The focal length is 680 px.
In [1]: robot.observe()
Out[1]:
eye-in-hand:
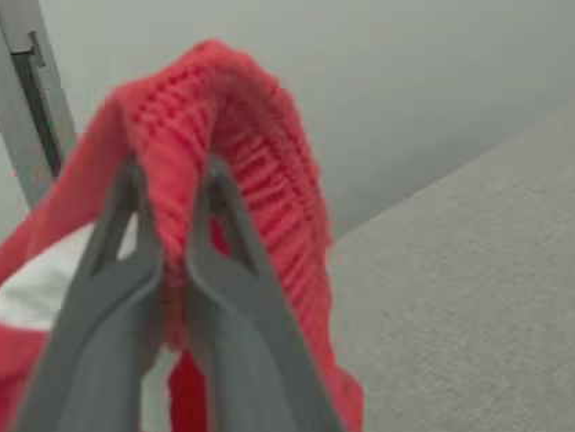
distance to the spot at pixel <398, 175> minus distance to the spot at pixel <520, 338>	459mm
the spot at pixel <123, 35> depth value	579mm
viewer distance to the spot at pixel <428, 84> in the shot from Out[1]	831mm
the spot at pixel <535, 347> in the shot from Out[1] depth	414mm
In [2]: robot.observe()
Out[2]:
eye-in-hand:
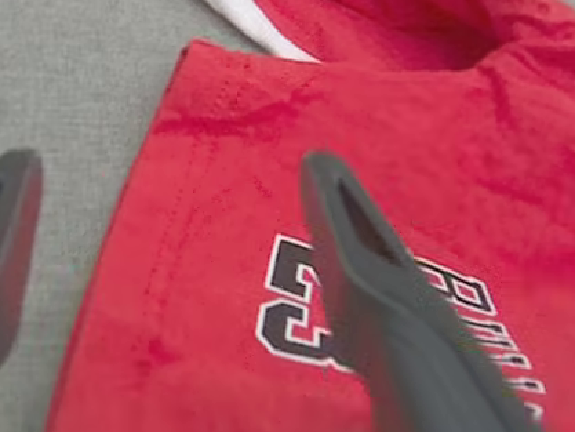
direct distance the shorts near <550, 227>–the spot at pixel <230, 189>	93mm
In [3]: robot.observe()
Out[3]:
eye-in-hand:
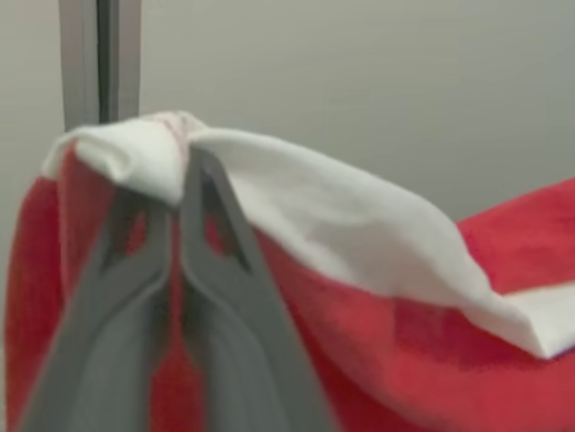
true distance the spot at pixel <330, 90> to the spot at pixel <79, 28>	246mm
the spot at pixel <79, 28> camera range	485mm
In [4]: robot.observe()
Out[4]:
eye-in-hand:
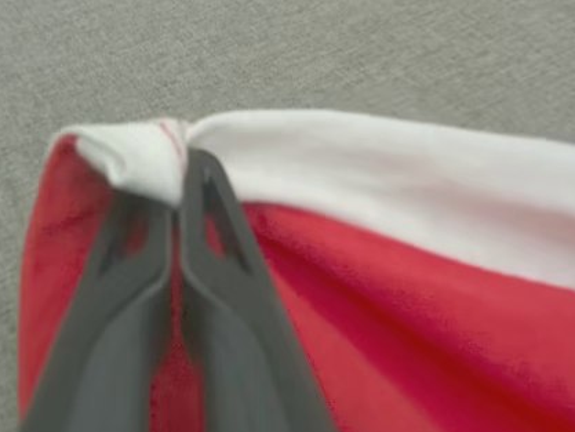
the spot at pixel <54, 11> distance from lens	185mm
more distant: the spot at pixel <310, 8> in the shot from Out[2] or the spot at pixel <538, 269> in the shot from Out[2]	the spot at pixel <310, 8> in the shot from Out[2]
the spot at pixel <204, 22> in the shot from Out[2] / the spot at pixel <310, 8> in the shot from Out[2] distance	44mm
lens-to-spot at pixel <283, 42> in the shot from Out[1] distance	680mm
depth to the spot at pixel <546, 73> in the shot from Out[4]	186mm
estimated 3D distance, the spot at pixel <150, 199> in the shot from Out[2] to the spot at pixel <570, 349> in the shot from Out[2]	109mm
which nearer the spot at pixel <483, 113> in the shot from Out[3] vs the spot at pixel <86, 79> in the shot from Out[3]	the spot at pixel <86, 79> in the shot from Out[3]
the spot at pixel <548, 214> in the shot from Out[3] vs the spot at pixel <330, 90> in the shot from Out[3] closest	the spot at pixel <548, 214> in the shot from Out[3]
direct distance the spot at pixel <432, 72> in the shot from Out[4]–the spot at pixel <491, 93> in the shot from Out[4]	16mm
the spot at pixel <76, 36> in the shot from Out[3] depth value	487mm
